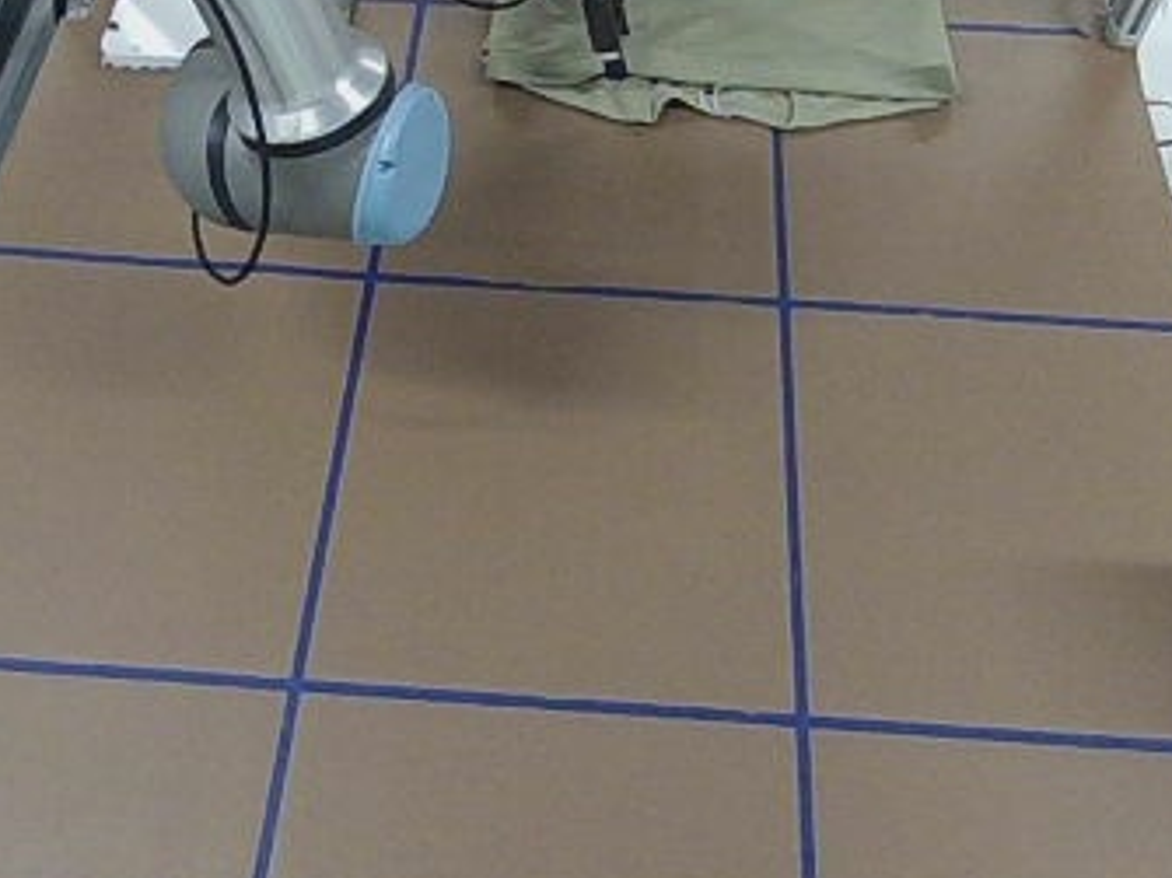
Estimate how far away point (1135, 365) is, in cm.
119.6
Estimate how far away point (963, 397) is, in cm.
118.2
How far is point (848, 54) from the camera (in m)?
1.431
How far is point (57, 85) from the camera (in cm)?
139.7
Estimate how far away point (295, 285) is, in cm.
124.8
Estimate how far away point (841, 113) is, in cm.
137.8
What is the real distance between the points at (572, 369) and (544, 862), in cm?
43.1
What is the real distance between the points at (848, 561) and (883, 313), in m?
0.265
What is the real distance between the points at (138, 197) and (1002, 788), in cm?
95.6
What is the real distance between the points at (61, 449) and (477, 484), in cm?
37.3
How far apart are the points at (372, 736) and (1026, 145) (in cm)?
89.2
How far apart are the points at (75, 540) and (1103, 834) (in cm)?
84.6
